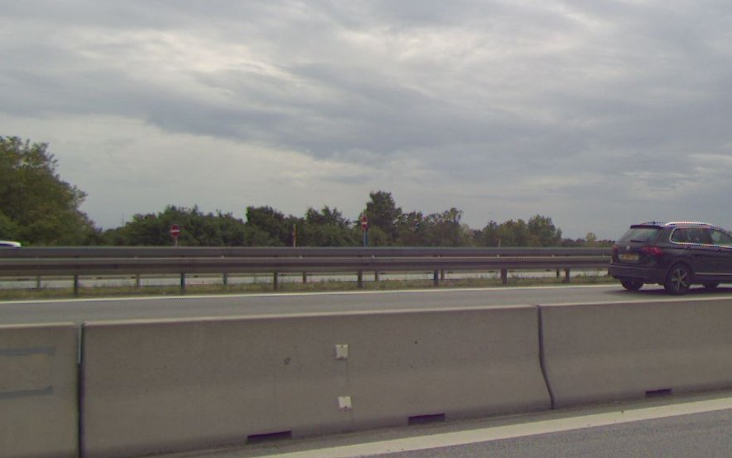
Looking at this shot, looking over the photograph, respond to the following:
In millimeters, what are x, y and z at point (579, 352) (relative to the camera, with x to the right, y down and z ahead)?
(1880, 1056, 6958)

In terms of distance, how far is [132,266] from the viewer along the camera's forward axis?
56.7 ft

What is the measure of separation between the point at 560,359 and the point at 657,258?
11843 millimetres

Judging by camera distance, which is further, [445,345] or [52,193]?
[52,193]

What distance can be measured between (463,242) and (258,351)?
17.7 metres

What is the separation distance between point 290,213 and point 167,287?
1903 inches

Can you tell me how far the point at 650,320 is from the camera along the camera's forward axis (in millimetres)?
7210

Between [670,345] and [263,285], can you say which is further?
[263,285]

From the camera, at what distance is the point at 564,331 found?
6.89 metres

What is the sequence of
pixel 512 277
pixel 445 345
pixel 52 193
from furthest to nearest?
pixel 52 193
pixel 512 277
pixel 445 345

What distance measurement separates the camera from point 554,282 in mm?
18481

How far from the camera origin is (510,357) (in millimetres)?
6681

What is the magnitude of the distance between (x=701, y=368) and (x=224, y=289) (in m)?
11.4

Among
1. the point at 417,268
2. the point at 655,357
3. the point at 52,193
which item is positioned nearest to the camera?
the point at 655,357

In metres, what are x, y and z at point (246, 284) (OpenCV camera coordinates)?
(-2.52, 1.17, 18.34)

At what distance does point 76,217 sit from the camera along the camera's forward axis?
7246cm

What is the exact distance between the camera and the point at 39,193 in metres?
69.4

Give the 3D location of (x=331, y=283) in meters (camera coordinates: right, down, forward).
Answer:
(-0.71, 1.19, 18.68)

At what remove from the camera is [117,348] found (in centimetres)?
564

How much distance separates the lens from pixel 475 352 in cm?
657

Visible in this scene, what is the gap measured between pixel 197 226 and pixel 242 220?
691 cm

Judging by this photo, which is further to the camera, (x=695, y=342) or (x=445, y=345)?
(x=695, y=342)

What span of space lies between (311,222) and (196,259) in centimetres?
5208
